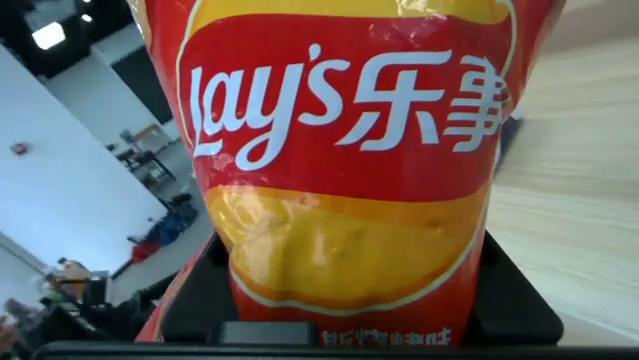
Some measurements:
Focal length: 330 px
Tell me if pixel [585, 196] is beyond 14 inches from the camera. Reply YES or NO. NO.
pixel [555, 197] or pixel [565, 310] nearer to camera Pixel [565, 310].
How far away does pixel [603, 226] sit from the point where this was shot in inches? 9.5 inches.
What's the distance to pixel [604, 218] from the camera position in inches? 9.7 inches.
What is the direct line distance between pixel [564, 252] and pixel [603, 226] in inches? 1.3 inches.
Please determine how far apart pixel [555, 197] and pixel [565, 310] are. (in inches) 4.1 inches.
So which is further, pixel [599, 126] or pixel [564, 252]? Pixel [599, 126].
